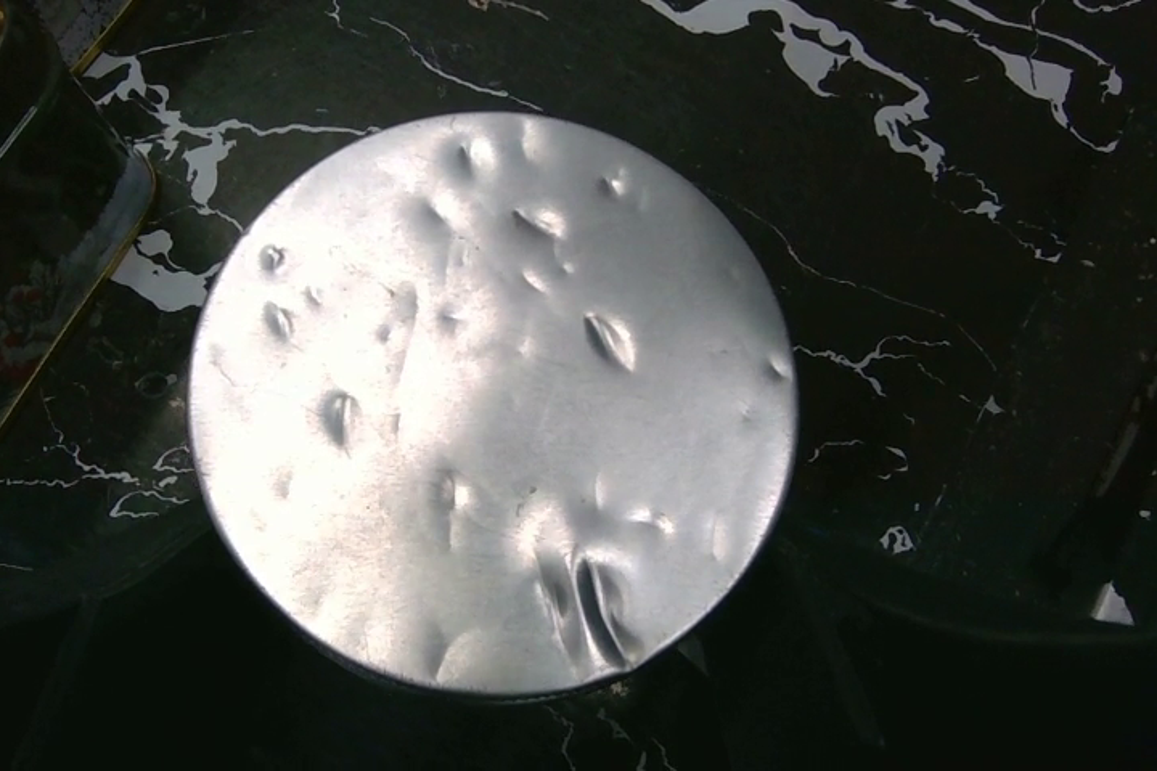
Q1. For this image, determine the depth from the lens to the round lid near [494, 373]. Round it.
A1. 0.09 m.

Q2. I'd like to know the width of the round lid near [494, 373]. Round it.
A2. 0.08 m.

